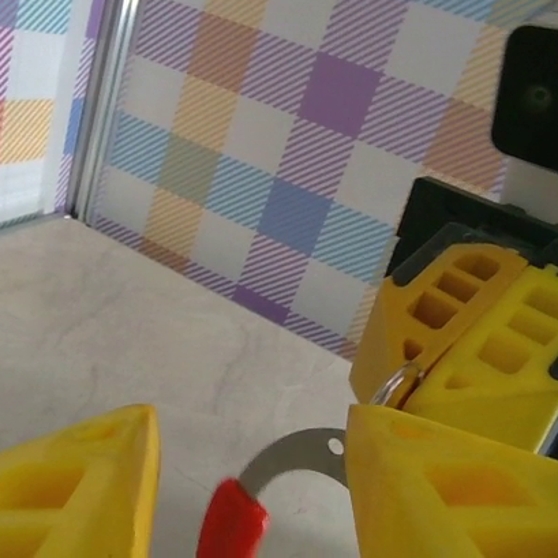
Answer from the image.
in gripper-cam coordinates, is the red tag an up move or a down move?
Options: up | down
down

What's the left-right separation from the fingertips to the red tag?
Left 0.4 cm

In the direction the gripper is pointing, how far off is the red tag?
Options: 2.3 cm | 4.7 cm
2.3 cm

